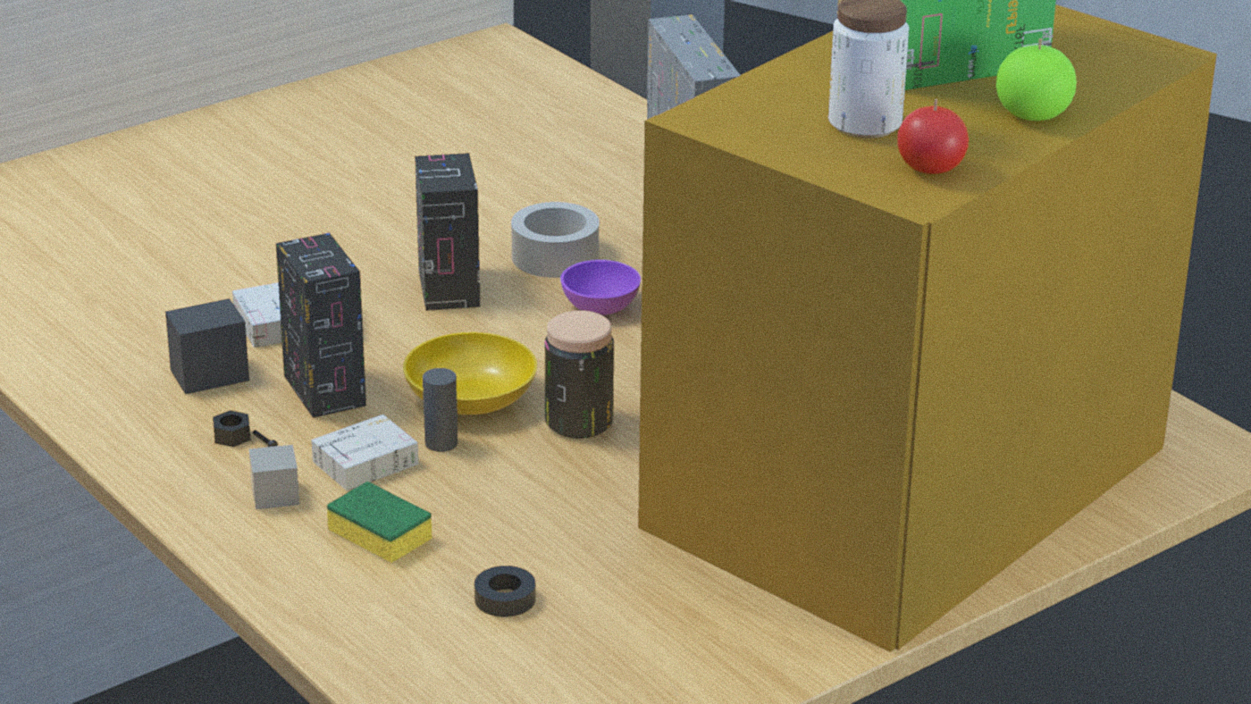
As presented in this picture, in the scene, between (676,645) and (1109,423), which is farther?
(1109,423)

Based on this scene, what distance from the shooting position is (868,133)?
2366mm

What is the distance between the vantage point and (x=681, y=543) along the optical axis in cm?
259.3

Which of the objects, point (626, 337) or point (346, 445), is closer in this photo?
point (346, 445)

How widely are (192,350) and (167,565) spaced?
307mm

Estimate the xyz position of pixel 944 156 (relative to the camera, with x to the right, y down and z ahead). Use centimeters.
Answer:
(28.1, -17.2, 228.0)

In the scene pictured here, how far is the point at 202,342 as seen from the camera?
2.825 meters

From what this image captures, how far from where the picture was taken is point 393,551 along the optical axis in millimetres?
2563

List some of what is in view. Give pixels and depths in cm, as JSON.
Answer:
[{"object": "nut", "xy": [231, 428], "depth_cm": 274.8}, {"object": "box", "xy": [321, 324], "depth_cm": 275.5}]

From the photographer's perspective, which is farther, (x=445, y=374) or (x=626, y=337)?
(x=626, y=337)

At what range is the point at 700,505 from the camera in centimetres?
255.2

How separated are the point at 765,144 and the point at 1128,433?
58.2 centimetres

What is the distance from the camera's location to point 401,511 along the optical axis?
8.510ft

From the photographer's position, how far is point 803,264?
233.5cm

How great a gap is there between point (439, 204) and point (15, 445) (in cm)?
90.6

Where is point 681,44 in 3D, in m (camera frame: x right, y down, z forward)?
(0.065, -0.359, 3.021)

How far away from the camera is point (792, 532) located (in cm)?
247.8

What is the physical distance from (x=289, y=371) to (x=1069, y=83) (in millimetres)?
952
